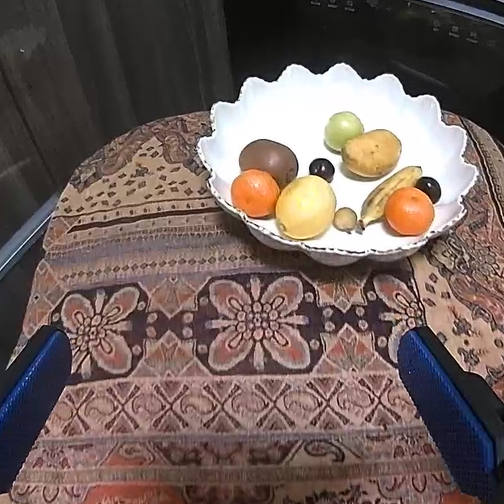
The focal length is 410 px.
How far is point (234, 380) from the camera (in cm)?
31.2
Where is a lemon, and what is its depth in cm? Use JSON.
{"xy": [305, 206], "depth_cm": 35.8}
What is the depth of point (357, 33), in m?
0.56
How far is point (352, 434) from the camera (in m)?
0.27
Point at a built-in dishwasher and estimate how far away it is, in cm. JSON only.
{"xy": [403, 31], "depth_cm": 52.0}
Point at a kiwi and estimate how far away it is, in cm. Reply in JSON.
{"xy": [268, 161], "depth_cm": 40.2}
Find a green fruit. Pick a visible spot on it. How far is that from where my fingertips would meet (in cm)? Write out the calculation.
Where the fingertips would meet: at (233, 321), depth ≈ 13.1 cm
Green fruit: at (342, 130), depth ≈ 43.8 cm
Forward = object depth − fingertip depth = 43.8 − 13.1 = 30.7 cm
Right of the fingertips ≈ 12.2 cm
Down from the fingertips ≈ -13.1 cm
Total distance = √(forward² + right² + down²) = √(30.7² + 12.2² + (-13.1)²) = 35.5 cm
